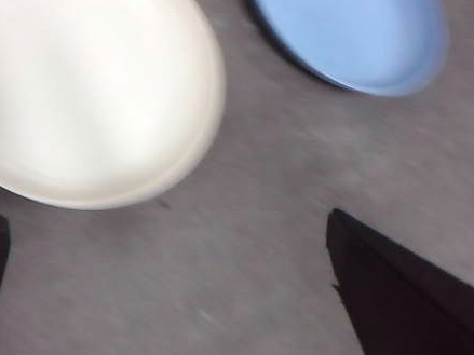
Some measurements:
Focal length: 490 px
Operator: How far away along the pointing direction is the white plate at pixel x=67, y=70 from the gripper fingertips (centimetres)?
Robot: 22.9 cm
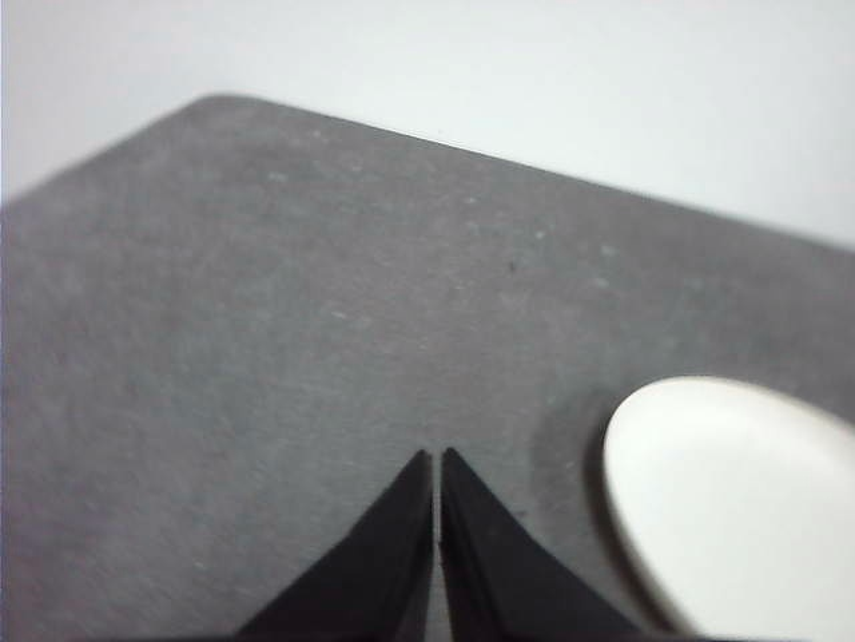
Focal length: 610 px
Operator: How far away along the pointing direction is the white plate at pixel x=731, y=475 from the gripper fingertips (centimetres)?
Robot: 17.5 cm
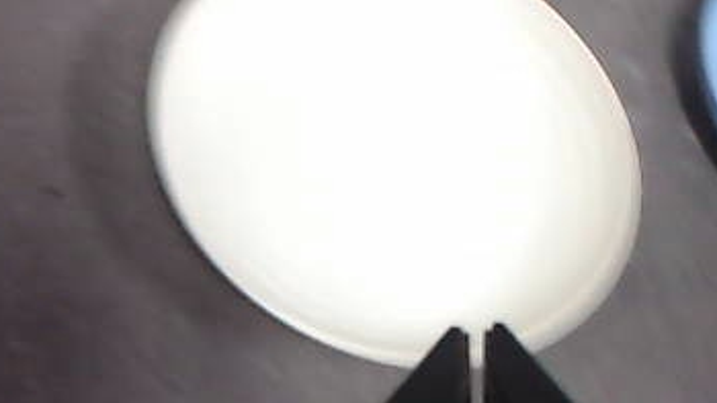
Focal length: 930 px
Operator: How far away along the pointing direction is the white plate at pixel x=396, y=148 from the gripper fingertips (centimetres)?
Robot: 26.3 cm
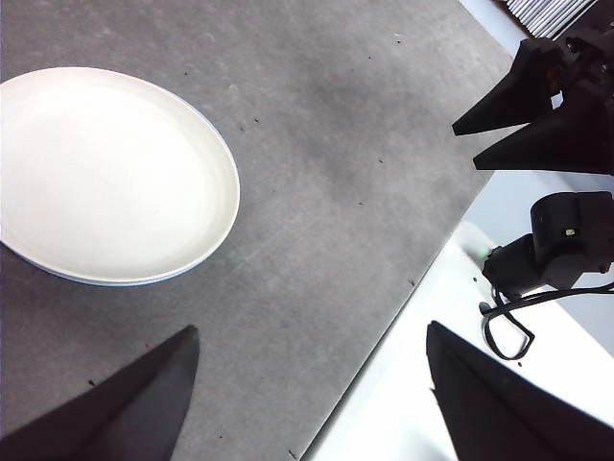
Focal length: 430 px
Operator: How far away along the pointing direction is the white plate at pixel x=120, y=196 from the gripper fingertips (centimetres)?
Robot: 24.3 cm
